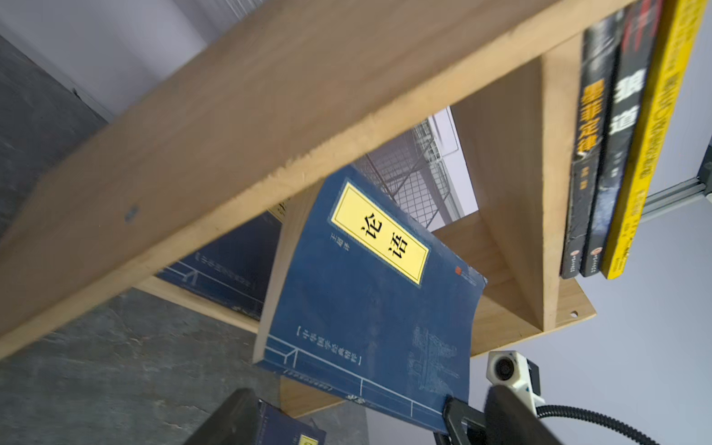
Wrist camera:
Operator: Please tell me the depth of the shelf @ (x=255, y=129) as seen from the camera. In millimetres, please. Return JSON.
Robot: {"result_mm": 153}
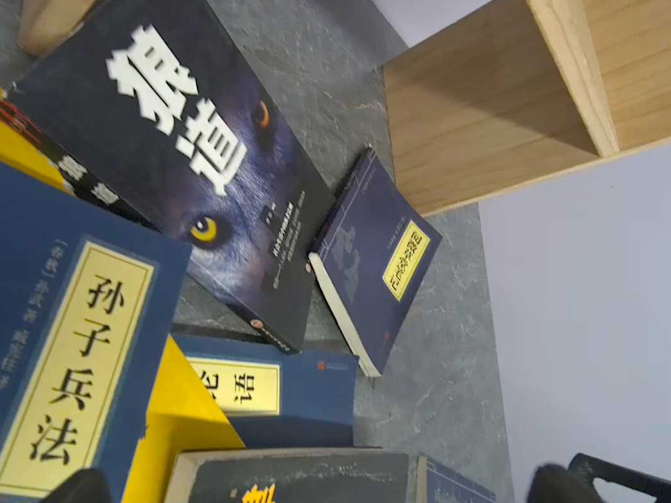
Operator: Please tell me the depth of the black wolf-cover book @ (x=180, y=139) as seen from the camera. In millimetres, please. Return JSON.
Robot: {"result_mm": 250}
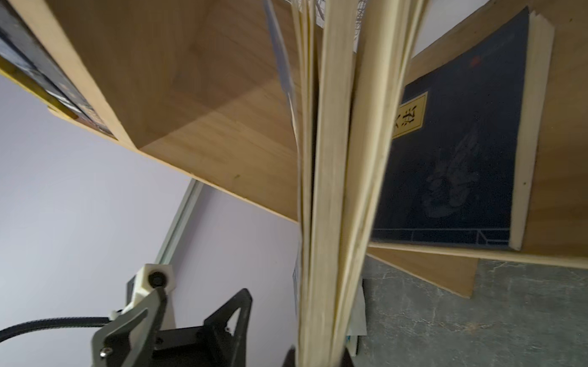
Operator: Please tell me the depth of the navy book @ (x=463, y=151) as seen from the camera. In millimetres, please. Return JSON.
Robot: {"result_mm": 173}
